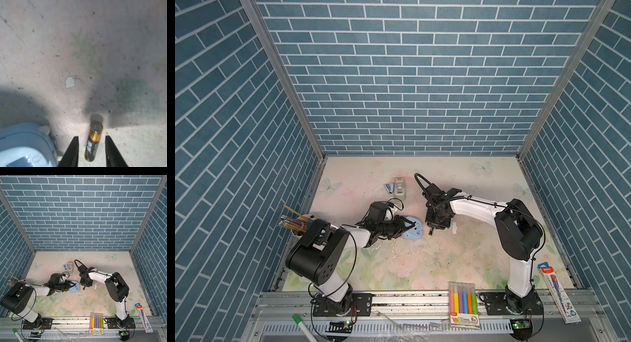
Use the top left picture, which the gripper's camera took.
> What's the distance from the claw tips to the battery at pixel [93, 144] in m? Leave out the unit.
0.009
